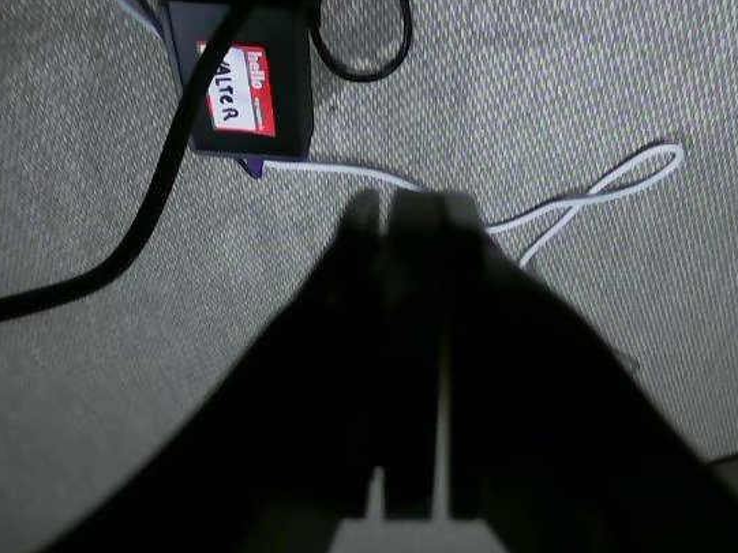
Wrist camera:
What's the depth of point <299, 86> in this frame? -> Looks like 55.1 centimeters.
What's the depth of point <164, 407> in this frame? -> Looks like 101.6 centimeters.
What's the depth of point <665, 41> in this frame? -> Looks like 59.9 centimeters.
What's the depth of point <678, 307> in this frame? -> Looks like 82.2 centimeters.
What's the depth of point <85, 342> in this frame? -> Looks like 91.8 centimeters.
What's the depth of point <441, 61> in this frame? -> Looks like 62.4 centimeters.
